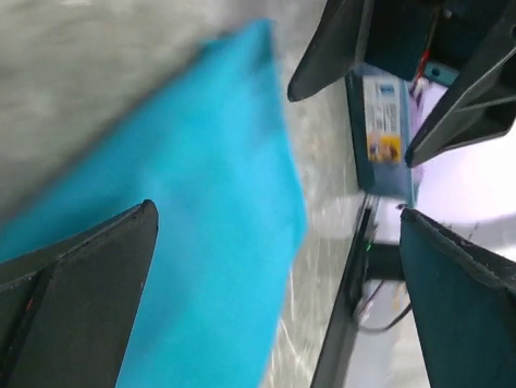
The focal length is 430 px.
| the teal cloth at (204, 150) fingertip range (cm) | 9.4 |
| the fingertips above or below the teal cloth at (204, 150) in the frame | below |
